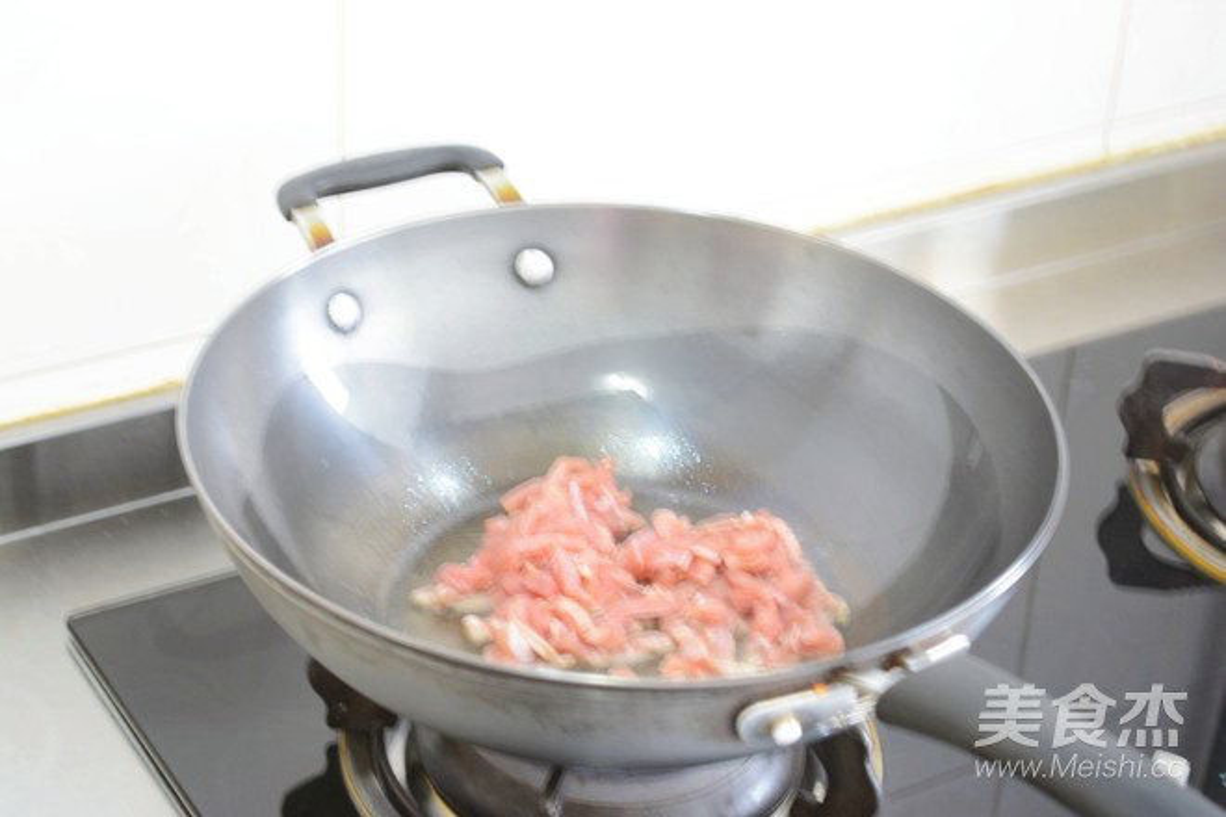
Input: Okay, the wok rim at pixel <591, 678> versus the black handle grip at pixel <381, 173>: which one's closer to the camera?
Output: the wok rim
Input: The shredded pork at pixel <636, 583> — real length?
Output: 16.3 cm
Input: Guess the length of the black handle grip at pixel <381, 173>.
Output: 9.1 cm
Input: Length of the wok rim at pixel <591, 678>?
Output: 29.0 cm
Input: The shredded pork at pixel <636, 583> is how far from the camera?
Output: 102.7 cm
